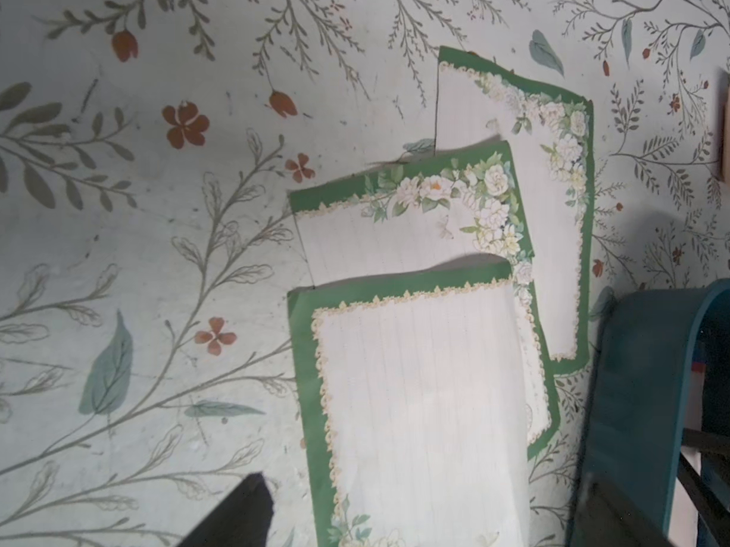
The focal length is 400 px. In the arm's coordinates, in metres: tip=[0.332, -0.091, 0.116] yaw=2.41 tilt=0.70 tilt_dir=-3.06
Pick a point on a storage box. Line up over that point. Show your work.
Storage box: at (631, 405)
Where the gripper would land: (313, 389)
Error right in the picture ≈ 0.177 m
Error up in the picture ≈ -0.025 m
Picture right, in the arm's axes = (cos(yaw), sin(yaw)) = (cos(2.41), sin(2.41)) = (-0.744, 0.668)
Picture up, in the arm's axes = (-sin(yaw), cos(yaw)) = (-0.668, -0.744)
Move = error right · picture right + error up · picture up = 0.177 · (-0.744, 0.668) + (-0.025) · (-0.668, -0.744) = (-0.115, 0.137) m
New position = tip + move = (0.332, -0.091) + (-0.115, 0.137) = (0.217, 0.046) m
Length of the move = √((-0.115)² + 0.137²) = 0.179 m
Lined up already (within 0.02 m)? 0.179 ≥ 0.02, so no
